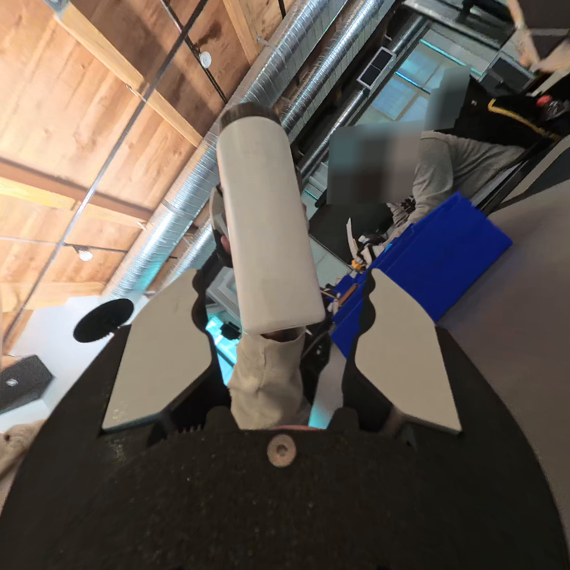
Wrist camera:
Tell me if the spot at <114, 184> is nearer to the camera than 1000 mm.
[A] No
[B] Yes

A

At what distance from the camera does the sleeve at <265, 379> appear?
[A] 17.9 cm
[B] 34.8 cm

B

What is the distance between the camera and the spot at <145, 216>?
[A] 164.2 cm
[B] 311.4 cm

B

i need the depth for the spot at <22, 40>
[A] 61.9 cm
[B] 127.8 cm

B

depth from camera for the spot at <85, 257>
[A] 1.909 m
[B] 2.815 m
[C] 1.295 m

B

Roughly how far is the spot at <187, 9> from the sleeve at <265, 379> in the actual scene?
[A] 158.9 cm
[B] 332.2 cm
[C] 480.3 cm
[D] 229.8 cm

B

